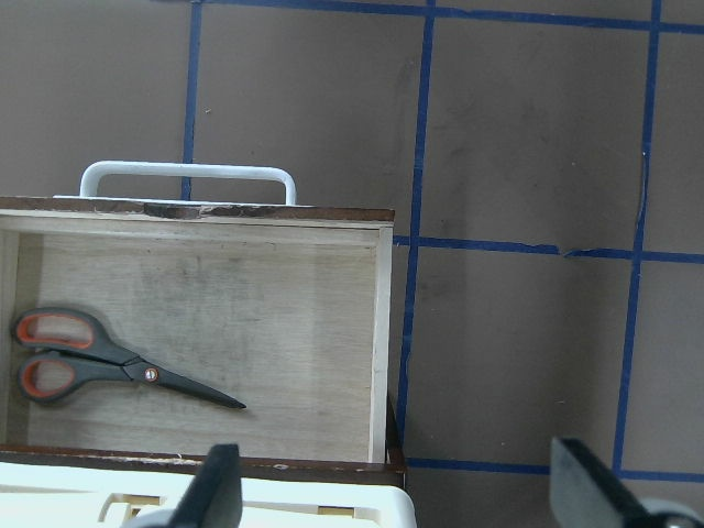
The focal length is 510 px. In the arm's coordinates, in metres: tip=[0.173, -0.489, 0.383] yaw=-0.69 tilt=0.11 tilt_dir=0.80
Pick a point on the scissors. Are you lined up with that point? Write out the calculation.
Scissors: at (72, 341)
Spot straight below the gripper: (370, 344)
Gap right in the image ≈ -0.243 m
Gap up in the image ≈ 0.003 m
Image right, in the arm's axes = (cos(yaw), sin(yaw)) = (cos(-0.69), sin(-0.69)) = (0.771, -0.637)
Image up, in the arm's axes = (-sin(yaw), cos(yaw)) = (0.637, 0.771)
Move = gap right × image right + gap up × image up = -0.243 × (0.771, -0.637) + 0.003 × (0.637, 0.771) = (-0.185, 0.157) m
Goal = tip + move = (0.173, -0.489) + (-0.185, 0.157) = (-0.012, -0.332) m
Distance to move = √((-0.185)² + 0.157²) = 0.243 m
Lined up (within 0.02 m)? 0.243 ≥ 0.02, so no
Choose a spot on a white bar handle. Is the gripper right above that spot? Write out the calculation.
White bar handle: at (91, 178)
Spot straight below the gripper: (370, 344)
Gap right in the image ≈ -0.212 m
Gap up in the image ≈ 0.131 m
Image right, in the arm's axes = (cos(yaw), sin(yaw)) = (cos(-0.69), sin(-0.69)) = (0.771, -0.637)
Image up, in the arm's axes = (-sin(yaw), cos(yaw)) = (0.637, 0.771)
Move = gap right × image right + gap up × image up = -0.212 × (0.771, -0.637) + 0.131 × (0.637, 0.771) = (-0.080, 0.236) m
Goal = tip + move = (0.173, -0.489) + (-0.080, 0.236) = (0.093, -0.253) m
Distance to move = √((-0.080)² + 0.236²) = 0.249 m
Lined up (within 0.02 m)? 0.249 ≥ 0.02, so no
